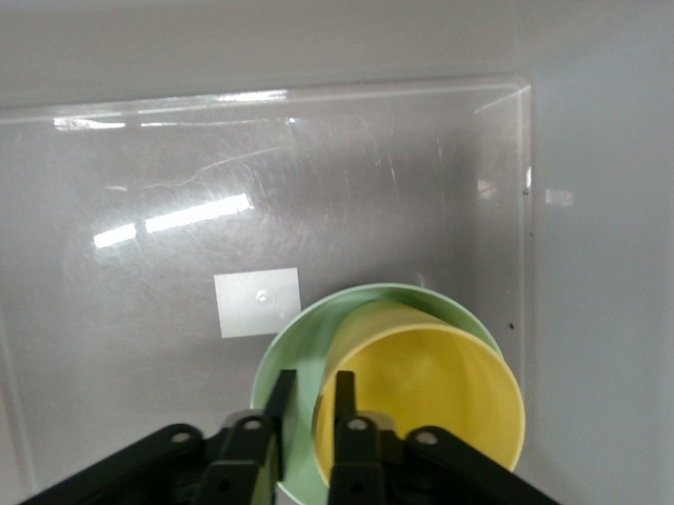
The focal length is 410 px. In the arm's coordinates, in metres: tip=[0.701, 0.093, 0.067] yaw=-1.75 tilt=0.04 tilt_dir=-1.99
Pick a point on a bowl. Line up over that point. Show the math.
Bowl: at (296, 347)
Where the gripper would land: (314, 411)
Offset right in the image ≈ -0.010 m
Offset up in the image ≈ 0.012 m
Image right, in the arm's axes = (cos(yaw), sin(yaw)) = (cos(-1.75), sin(-1.75)) = (-0.178, -0.984)
Image up, in the arm's axes = (-sin(yaw), cos(yaw)) = (0.984, -0.178)
Move = offset right × image right + offset up × image up = -0.010 × (-0.178, -0.984) + 0.012 × (0.984, -0.178) = (0.014, 0.008) m
Target = tip + move = (0.701, 0.093) + (0.014, 0.008) = (0.715, 0.101) m
Length of the move = √(0.014² + 0.008²) = 0.016 m
Lined up before moving (within 0.02 m)? 0.016 < 0.02, so yes
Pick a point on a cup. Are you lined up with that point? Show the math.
Cup: at (433, 390)
Where the gripper would land: (314, 411)
Offset right in the image ≈ 0.060 m
Offset up in the image ≈ -0.013 m (measured parallel to the ground, though from here the point appears above the landing spot)
Image right, in the arm's axes = (cos(yaw), sin(yaw)) = (cos(-1.75), sin(-1.75)) = (-0.178, -0.984)
Image up, in the arm's axes = (-sin(yaw), cos(yaw)) = (0.984, -0.178)
Move = offset right × image right + offset up × image up = 0.060 × (-0.178, -0.984) + (-0.013) × (0.984, -0.178) = (-0.023, -0.057) m
Target = tip + move = (0.701, 0.093) + (-0.023, -0.057) = (0.678, 0.036) m
Length of the move = √((-0.023)² + (-0.057)²) = 0.061 m
Lined up (within 0.02 m)? 0.061 ≥ 0.02, so no
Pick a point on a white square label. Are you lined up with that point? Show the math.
White square label: at (257, 302)
Where the gripper would land: (314, 411)
Offset right in the image ≈ -0.032 m
Offset up in the image ≈ 0.032 m
Image right, in the arm's axes = (cos(yaw), sin(yaw)) = (cos(-1.75), sin(-1.75)) = (-0.178, -0.984)
Image up, in the arm's axes = (-sin(yaw), cos(yaw)) = (0.984, -0.178)
Move = offset right × image right + offset up × image up = -0.032 × (-0.178, -0.984) + 0.032 × (0.984, -0.178) = (0.037, 0.026) m
Target = tip + move = (0.701, 0.093) + (0.037, 0.026) = (0.738, 0.119) m
Length of the move = √(0.037² + 0.026²) = 0.045 m
Lined up (within 0.02 m)? 0.045 ≥ 0.02, so no
